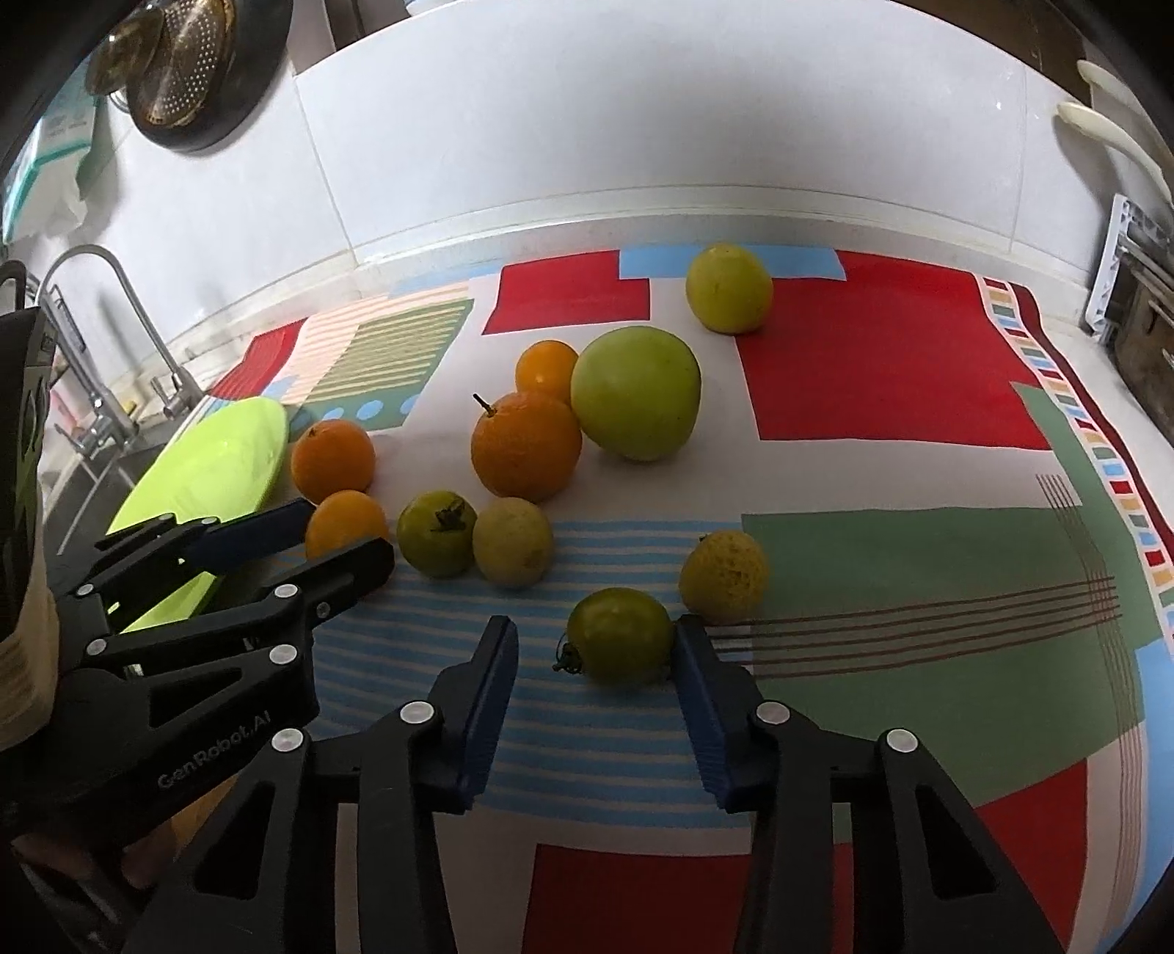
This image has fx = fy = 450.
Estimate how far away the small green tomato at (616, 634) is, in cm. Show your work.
Real size ≈ 2.6 cm
Endpoints: (609, 685), (624, 587)
Size in pixels = √((624 - 609)² + (685 - 587)²) = 99 px
Depth = focal length × real size / size in pixels = 450 × 2.6 / 99 = 11.8 cm
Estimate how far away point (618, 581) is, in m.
0.144
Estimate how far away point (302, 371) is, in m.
0.292
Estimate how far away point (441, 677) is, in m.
0.087
